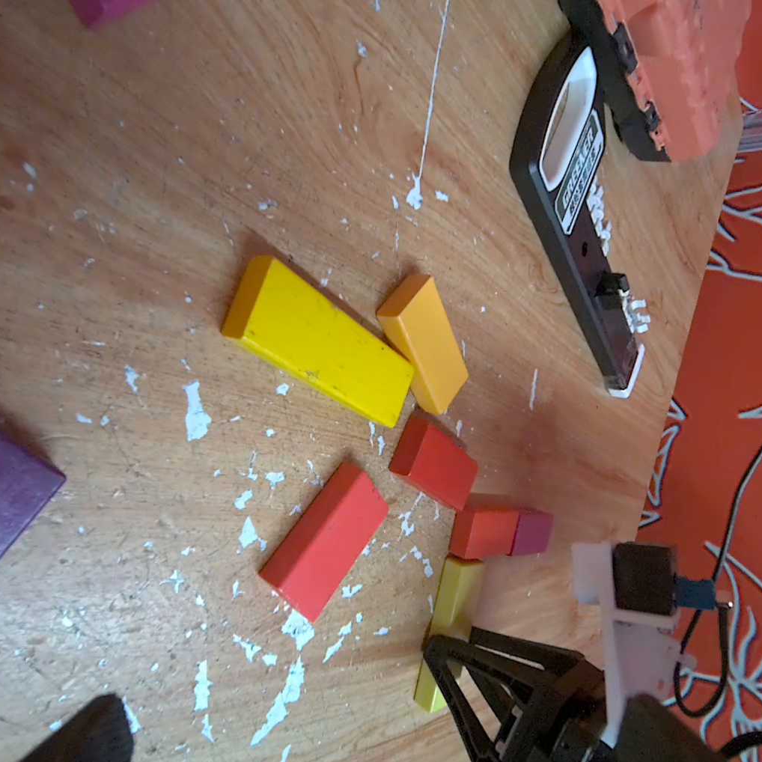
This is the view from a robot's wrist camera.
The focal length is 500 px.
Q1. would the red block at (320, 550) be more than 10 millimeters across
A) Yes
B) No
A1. A) Yes

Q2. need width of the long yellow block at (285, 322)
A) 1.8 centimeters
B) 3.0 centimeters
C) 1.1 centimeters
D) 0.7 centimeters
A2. B) 3.0 centimeters

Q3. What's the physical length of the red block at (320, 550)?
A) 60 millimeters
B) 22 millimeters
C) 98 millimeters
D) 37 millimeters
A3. A) 60 millimeters

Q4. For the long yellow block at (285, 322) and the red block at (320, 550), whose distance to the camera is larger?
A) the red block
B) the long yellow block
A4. A) the red block

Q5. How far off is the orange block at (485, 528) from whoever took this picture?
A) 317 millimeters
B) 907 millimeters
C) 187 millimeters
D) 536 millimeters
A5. A) 317 millimeters

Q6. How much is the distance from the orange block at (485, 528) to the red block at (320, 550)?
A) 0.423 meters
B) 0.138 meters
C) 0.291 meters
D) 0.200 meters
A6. B) 0.138 meters

